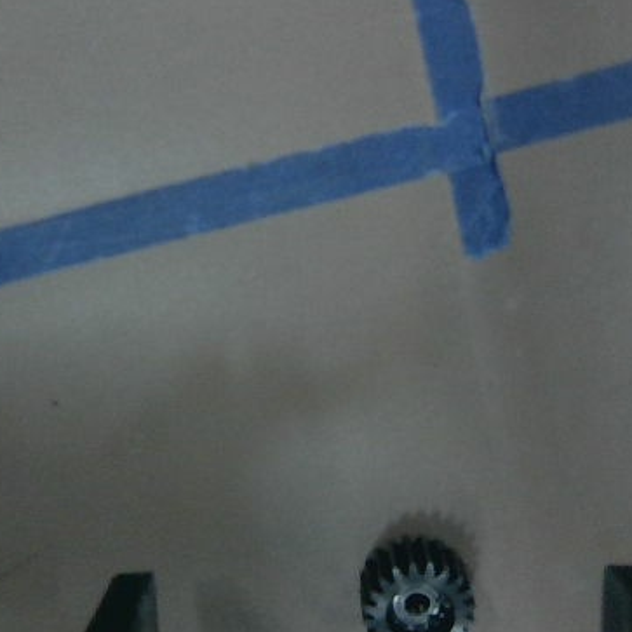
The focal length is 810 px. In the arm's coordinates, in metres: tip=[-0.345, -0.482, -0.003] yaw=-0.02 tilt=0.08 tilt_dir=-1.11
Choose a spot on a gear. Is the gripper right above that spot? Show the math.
Gear: at (418, 598)
Spot straight below the gripper: (375, 593)
Gap right in the image ≈ 0.009 m
Gap up in the image ≈ -0.001 m
Image right, in the arm's axes = (cos(yaw), sin(yaw)) = (cos(-0.02), sin(-0.02)) = (1.000, -0.020)
Image up, in the arm's axes = (-sin(yaw), cos(yaw)) = (0.020, 1.000)
Move = gap right * image right + gap up * image up = 0.009 * (1.000, -0.020) + (-0.001) * (0.020, 1.000) = (0.009, -0.001) m
Goal = tip + move = (-0.345, -0.482) + (0.009, -0.001) = (-0.336, -0.483) m
Distance to move = sqrt(0.009^2 + (-0.001)^2) = 0.009 m
Lined up (within 0.02 m)? 0.009 < 0.02, so yes
